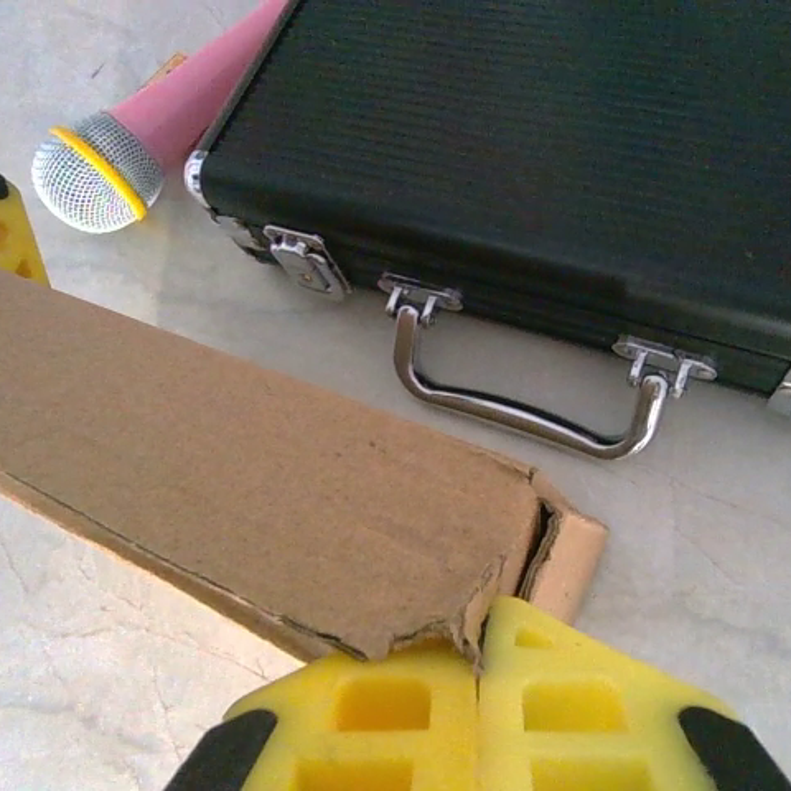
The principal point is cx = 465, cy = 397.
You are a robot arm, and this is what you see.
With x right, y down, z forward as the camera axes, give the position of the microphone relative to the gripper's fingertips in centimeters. [-16.8, -13.8, 19.9]
